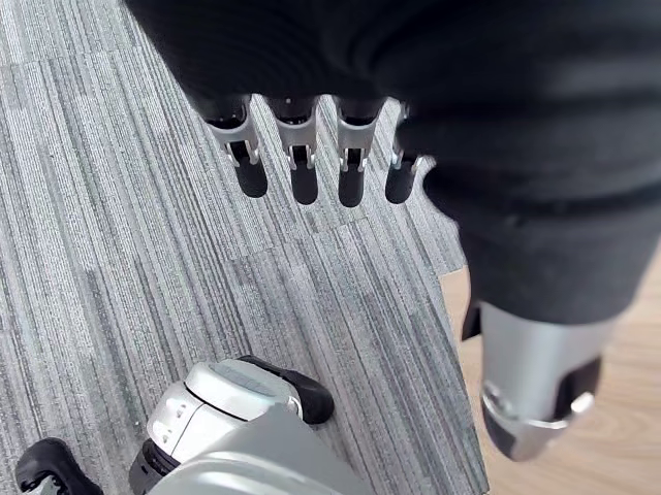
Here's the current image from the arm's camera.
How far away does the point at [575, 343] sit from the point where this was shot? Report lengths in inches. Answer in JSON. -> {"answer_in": 2.2}
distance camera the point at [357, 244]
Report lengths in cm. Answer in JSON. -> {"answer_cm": 64.9}
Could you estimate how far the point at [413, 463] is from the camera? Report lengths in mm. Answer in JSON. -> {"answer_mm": 574}
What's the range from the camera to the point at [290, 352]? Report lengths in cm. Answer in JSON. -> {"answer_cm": 56.5}
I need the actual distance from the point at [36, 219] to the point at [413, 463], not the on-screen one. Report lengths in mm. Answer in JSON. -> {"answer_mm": 778}
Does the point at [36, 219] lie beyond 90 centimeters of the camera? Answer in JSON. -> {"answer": false}
